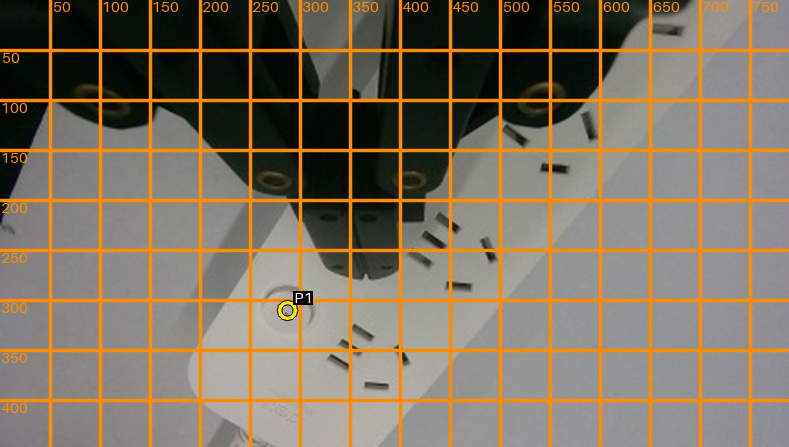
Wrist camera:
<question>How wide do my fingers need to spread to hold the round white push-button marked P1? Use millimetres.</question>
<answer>14 mm</answer>
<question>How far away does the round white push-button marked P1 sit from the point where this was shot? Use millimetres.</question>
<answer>119 mm</answer>
